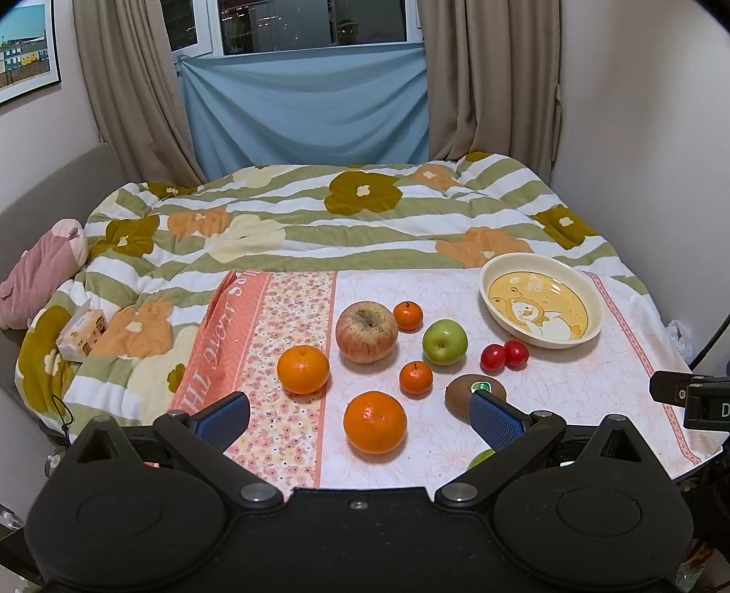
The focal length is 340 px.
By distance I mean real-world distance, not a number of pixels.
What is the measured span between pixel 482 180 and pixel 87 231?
59.83 inches

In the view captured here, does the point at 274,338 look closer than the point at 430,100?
Yes

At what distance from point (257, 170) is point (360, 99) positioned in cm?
58.9

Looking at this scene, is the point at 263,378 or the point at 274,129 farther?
the point at 274,129

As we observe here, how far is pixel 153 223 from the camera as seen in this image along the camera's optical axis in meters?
0.975

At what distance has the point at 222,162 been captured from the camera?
150.2cm

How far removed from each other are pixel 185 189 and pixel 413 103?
3.773ft

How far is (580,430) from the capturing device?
87 millimetres

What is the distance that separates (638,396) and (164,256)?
1.212 m

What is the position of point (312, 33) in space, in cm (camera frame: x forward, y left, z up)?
(113.6, 21.2, 129.3)

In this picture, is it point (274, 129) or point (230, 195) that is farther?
point (274, 129)

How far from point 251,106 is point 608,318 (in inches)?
63.46

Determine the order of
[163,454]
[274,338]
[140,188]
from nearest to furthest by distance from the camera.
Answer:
[163,454], [274,338], [140,188]

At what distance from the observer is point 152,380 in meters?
0.616

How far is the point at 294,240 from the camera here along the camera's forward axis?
939mm

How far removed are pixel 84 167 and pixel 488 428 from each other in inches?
63.79

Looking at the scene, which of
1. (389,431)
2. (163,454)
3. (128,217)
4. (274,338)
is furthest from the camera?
(128,217)

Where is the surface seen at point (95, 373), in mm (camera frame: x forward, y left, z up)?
(599, 603, -128)

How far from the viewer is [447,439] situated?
1.083 feet

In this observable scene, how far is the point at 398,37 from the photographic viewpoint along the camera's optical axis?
1.173 m

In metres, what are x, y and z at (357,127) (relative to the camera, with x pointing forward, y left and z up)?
(1.446, 0.009, 0.901)

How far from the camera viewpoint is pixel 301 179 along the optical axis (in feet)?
3.904

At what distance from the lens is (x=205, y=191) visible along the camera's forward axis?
51.66 inches
